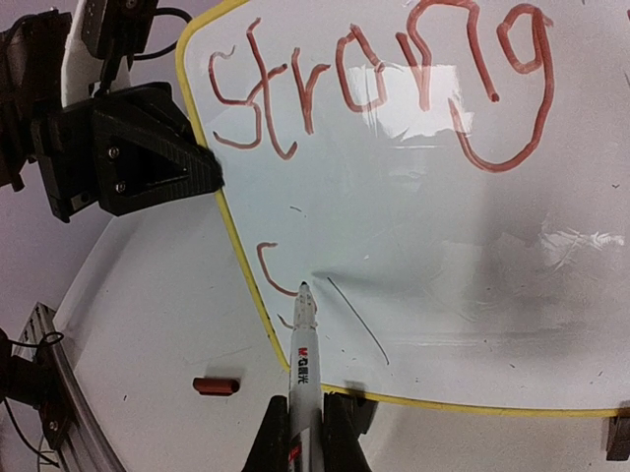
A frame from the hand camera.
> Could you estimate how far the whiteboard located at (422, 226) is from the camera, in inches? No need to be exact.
5 in
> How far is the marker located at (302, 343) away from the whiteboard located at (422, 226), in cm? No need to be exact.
6 cm
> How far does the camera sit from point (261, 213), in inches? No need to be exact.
6 in
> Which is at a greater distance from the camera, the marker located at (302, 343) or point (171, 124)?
point (171, 124)
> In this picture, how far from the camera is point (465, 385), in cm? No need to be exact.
14 cm
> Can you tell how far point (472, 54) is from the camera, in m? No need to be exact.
0.09 m
